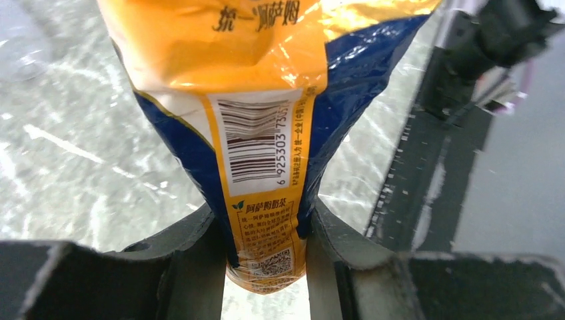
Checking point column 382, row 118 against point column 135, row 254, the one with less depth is point column 135, row 254.
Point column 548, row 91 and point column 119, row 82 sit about 66 cm from each other.
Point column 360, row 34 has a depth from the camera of 6 cm.
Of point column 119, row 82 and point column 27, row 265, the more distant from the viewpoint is point column 119, row 82.
